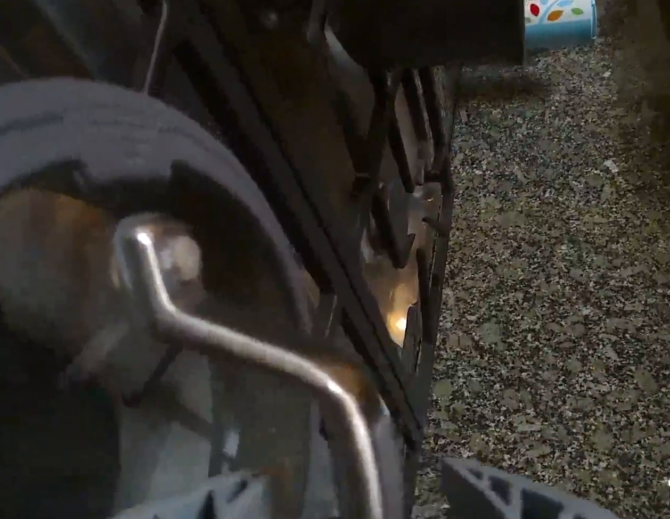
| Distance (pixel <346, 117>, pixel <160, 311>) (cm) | 24.8 |
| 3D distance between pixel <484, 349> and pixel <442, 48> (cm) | 37.8 |
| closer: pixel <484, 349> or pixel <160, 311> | pixel <160, 311> |
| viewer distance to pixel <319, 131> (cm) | 27.9 |
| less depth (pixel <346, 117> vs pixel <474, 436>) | pixel <346, 117> |
